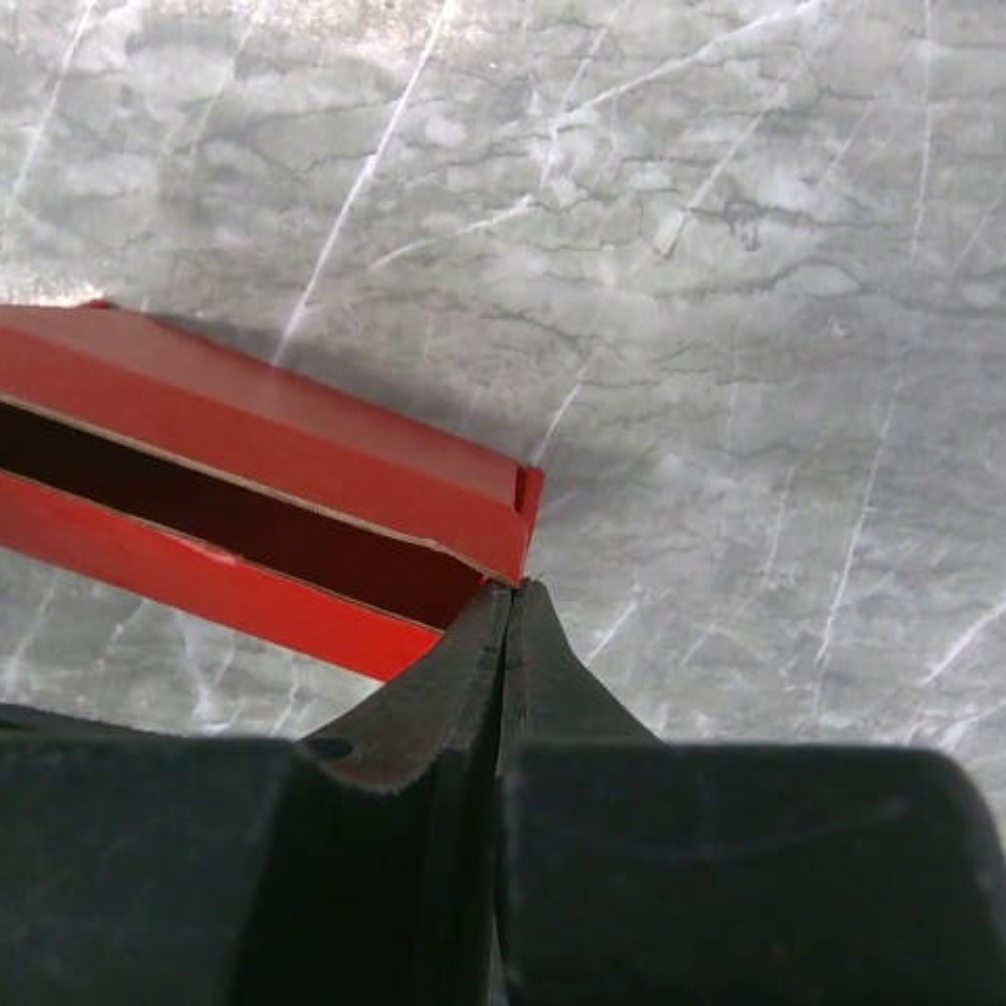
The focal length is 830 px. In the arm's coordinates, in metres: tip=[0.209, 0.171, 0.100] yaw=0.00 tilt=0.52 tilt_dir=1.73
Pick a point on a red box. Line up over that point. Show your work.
Red box: pixel (45, 397)
Going straight down, the gripper lands at: (555, 449)
Gap right in the image ≈ -0.084 m
Gap up in the image ≈ 0.035 m
Image right, in the arm's axes = (cos(yaw), sin(yaw)) = (cos(0.00), sin(0.00)) = (1.000, 0.000)
Image up, in the arm's axes = (-sin(yaw), cos(yaw)) = (0.000, 1.000)
Move = gap right × image right + gap up × image up = -0.084 × (1.000, 0.000) + 0.035 × (0.000, 1.000) = (-0.084, 0.035) m
Goal = tip + move = (0.209, 0.171) + (-0.084, 0.035) = (0.125, 0.206) m
Length of the move = √((-0.084)² + 0.035²) = 0.091 m
Lined up before moving (within 0.02 m)? 0.091 ≥ 0.02, so no
